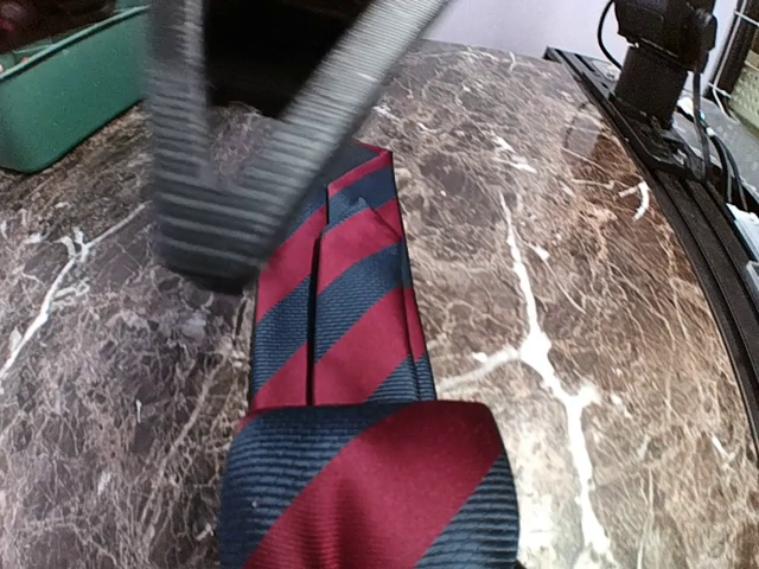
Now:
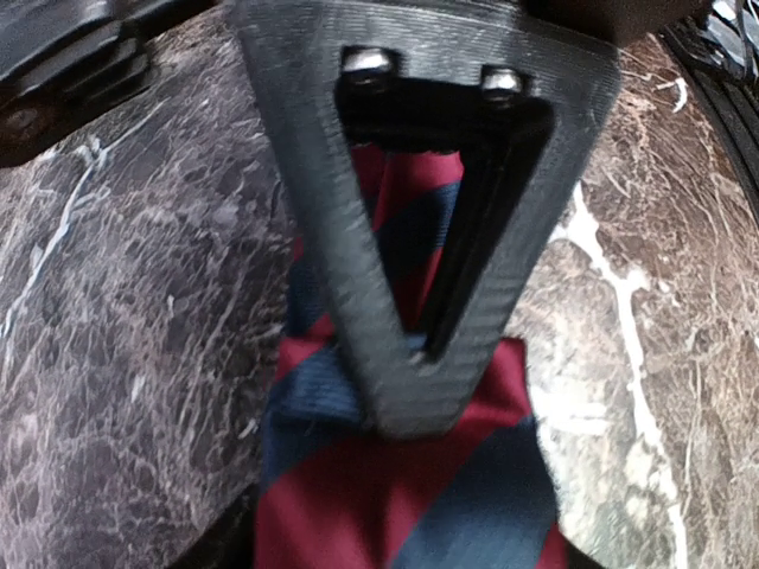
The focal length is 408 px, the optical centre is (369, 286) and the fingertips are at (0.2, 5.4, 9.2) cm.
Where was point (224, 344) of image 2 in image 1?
[186, 452]
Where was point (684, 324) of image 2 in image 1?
[637, 433]
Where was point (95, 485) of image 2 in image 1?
[58, 567]
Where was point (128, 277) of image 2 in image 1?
[100, 377]
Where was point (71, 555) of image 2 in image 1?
out of view
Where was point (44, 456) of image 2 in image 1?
[10, 533]
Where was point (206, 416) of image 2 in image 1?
[167, 517]
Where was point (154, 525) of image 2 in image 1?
out of view
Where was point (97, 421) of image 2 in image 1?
[64, 508]
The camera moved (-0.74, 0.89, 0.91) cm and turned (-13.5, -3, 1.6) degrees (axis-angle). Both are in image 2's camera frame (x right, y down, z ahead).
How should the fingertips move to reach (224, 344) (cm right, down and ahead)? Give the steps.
In image 1: (186, 452)
Lens distortion: too large to triangulate
Depth by eye ~ 12.0 cm
Right of the camera ~ -4.5 cm
Down from the camera ~ 1.8 cm
Offset = (right, down, depth) - fingertips = (-4.5, 1.8, 12.0) - (0.2, 5.4, 9.2) = (-4.7, -3.6, 2.8) cm
Between the fingers? no
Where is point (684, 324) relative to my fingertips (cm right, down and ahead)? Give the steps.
In image 1: (637, 433)
Lens distortion: too large to triangulate
Depth by eye ~ 11.7 cm
Right of the camera ~ 11.5 cm
Down from the camera ~ 1.4 cm
Offset = (right, down, depth) - fingertips = (11.5, 1.4, 11.7) - (0.2, 5.4, 9.2) = (11.3, -4.0, 2.5) cm
Between the fingers? no
